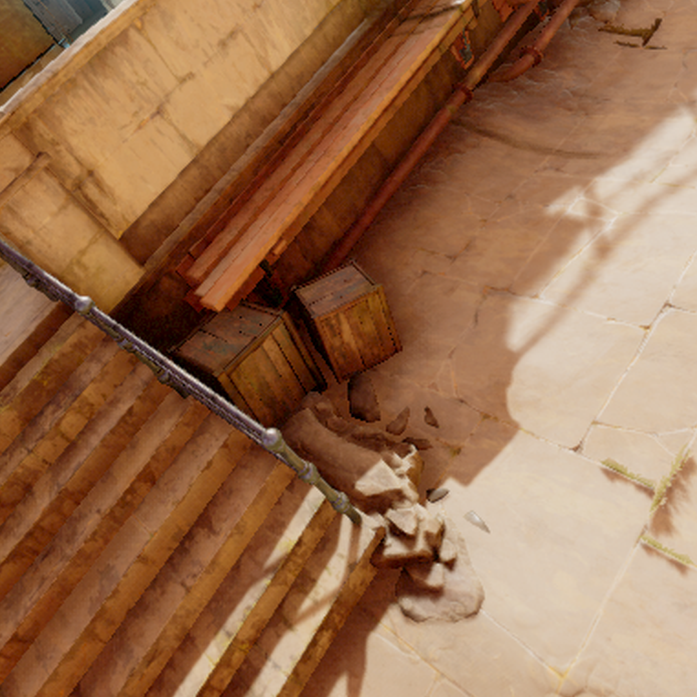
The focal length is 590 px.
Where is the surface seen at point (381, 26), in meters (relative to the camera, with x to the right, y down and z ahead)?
(0.32, -3.15, 5.45)

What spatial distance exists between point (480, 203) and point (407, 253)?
2.88 feet

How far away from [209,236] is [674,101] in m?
4.92

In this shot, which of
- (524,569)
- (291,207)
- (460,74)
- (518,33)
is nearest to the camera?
(524,569)

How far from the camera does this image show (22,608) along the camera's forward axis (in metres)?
3.41

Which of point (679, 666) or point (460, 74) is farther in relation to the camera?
point (460, 74)

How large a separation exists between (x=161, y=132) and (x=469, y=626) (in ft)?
12.6

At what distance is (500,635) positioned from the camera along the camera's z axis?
3200 millimetres

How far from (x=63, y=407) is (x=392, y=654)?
8.22ft

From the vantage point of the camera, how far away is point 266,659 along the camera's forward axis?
335 centimetres

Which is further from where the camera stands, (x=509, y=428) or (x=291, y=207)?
(x=291, y=207)

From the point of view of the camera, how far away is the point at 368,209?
18.9 feet

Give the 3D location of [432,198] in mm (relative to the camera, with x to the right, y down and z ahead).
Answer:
(820, -1519, 5802)

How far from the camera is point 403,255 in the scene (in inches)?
216

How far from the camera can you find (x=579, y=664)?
120 inches

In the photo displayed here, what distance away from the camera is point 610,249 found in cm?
480

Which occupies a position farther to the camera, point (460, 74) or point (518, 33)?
point (518, 33)

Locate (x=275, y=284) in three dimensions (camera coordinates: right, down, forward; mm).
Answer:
(-682, -606, 5272)

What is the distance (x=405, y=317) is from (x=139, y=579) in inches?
110

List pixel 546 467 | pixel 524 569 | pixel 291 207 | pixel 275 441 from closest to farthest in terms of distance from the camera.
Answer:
pixel 275 441 → pixel 524 569 → pixel 546 467 → pixel 291 207

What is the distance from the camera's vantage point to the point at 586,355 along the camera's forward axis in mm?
4205

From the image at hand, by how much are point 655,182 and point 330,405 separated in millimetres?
3467

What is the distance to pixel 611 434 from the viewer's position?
3799mm
